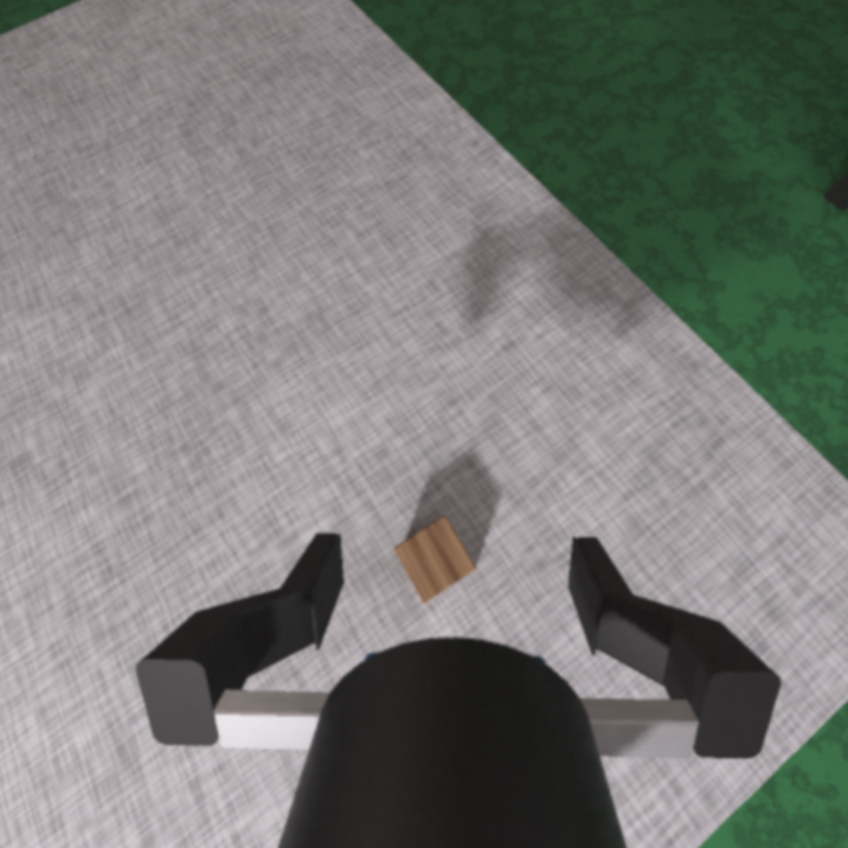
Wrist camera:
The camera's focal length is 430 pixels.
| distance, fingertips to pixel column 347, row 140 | 37 cm. |
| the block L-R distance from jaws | Left by 1 cm. |
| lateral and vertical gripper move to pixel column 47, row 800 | Left by 22 cm, down by 17 cm. |
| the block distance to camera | 23 cm. |
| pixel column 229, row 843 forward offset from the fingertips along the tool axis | 1 cm. |
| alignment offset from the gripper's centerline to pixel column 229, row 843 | Left by 12 cm, down by 18 cm. |
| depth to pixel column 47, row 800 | 23 cm. |
